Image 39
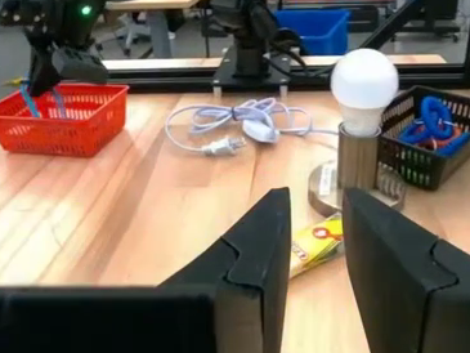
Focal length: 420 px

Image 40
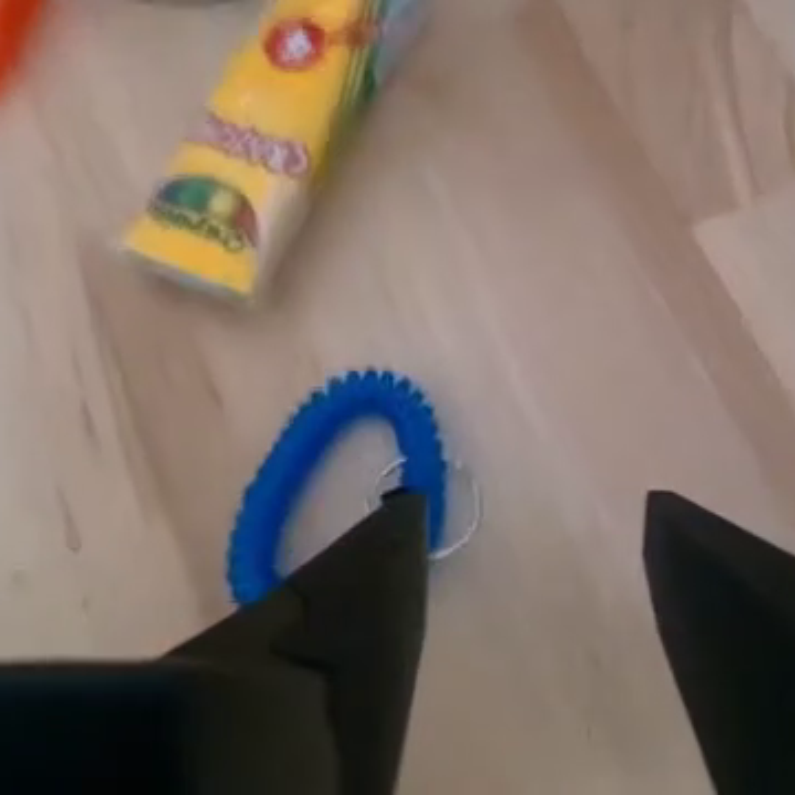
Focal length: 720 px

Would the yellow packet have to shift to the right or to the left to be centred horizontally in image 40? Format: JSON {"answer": "right"}
